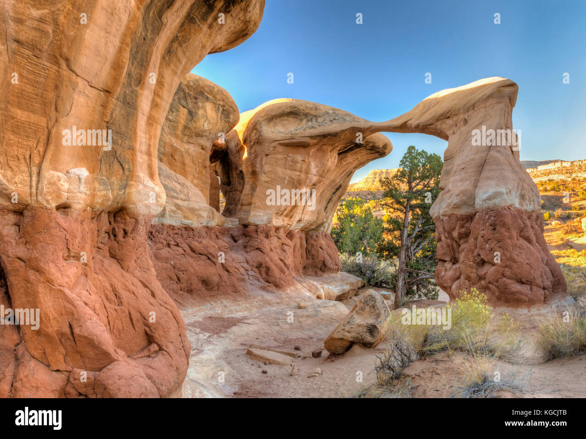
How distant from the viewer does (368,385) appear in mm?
4909

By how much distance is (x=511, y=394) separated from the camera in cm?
344

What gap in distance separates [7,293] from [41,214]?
0.86 meters

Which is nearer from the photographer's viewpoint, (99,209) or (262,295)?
(99,209)

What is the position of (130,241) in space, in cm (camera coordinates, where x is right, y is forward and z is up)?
(-217, 454, -29)

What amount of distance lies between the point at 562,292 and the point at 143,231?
370 inches

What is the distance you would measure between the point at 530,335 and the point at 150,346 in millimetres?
6813

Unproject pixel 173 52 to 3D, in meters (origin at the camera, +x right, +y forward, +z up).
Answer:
(-1.83, 5.21, 2.57)

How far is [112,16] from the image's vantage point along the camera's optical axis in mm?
3745

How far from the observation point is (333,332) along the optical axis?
6.61 m

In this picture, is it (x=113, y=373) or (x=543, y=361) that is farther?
(x=543, y=361)

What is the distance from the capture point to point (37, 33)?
10.4 feet

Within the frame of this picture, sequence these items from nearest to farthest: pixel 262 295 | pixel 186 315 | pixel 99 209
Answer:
1. pixel 99 209
2. pixel 186 315
3. pixel 262 295

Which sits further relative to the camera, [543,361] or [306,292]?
[306,292]

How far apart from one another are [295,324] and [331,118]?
325 inches

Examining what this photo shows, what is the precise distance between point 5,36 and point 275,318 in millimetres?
8432

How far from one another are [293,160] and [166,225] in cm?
606

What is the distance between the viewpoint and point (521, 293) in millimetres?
7811

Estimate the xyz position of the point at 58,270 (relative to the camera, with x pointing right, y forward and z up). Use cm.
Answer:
(-234, 338, -51)

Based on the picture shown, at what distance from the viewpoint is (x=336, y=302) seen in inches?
475

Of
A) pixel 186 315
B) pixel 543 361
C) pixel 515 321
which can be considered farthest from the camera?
pixel 186 315

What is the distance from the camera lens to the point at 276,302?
37.0 feet

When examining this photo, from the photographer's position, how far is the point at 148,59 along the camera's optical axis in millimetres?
4496
